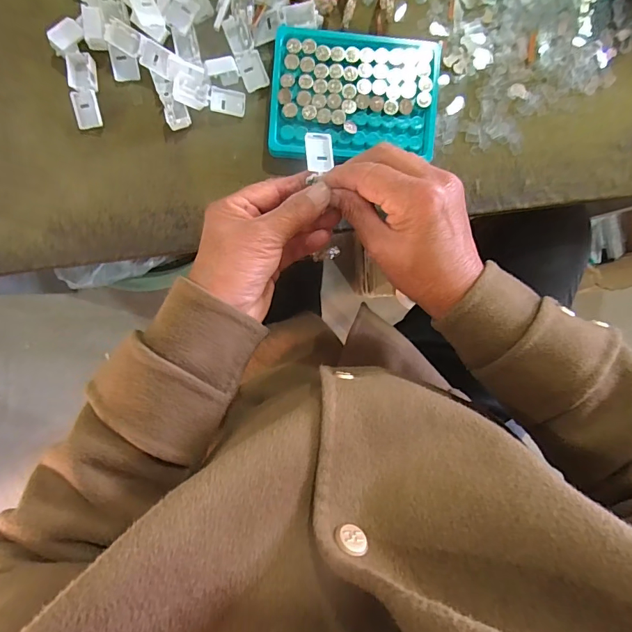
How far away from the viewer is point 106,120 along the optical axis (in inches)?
12.66

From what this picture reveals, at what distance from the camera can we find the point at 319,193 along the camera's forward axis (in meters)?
0.277

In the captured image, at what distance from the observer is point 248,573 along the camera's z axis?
18.0 cm

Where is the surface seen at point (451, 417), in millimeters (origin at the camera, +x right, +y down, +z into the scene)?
(81, 61, 241)

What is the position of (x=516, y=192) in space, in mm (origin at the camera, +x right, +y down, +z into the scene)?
(170, -105, 343)

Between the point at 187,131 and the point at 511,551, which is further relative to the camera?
the point at 187,131

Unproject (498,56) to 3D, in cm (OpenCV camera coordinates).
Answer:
(15.0, -21.5, 33.3)

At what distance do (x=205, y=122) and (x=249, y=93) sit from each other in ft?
0.139

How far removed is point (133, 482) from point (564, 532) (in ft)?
0.743

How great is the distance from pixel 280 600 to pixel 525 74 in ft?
1.343

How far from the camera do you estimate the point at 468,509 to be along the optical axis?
0.185 m

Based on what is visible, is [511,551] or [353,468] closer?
[511,551]

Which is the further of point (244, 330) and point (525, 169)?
point (525, 169)

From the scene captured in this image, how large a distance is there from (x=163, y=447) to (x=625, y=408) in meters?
0.286

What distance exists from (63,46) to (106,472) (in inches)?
12.22

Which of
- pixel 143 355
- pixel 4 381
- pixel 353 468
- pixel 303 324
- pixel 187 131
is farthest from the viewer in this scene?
pixel 4 381

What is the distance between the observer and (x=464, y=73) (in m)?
0.335

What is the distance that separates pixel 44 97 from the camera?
1.043 ft

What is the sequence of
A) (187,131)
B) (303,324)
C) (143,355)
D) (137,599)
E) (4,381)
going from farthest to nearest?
(4,381) → (303,324) → (187,131) → (143,355) → (137,599)

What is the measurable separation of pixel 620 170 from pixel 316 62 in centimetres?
27.3

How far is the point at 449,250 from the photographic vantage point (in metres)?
0.252

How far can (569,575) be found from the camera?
0.517 feet

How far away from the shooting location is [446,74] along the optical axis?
331 millimetres
